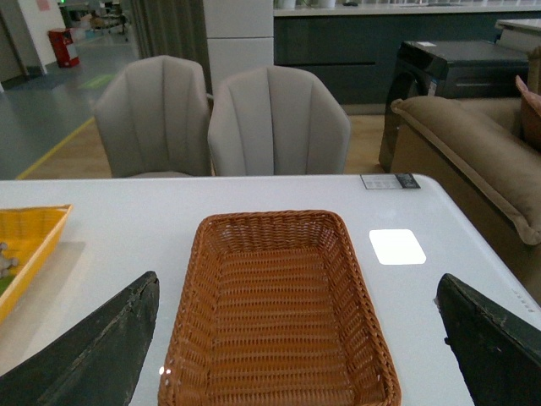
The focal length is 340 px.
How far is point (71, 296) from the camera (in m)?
0.53
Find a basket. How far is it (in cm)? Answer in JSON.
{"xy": [276, 326], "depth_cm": 46.0}
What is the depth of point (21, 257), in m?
0.59
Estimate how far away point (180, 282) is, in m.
0.54
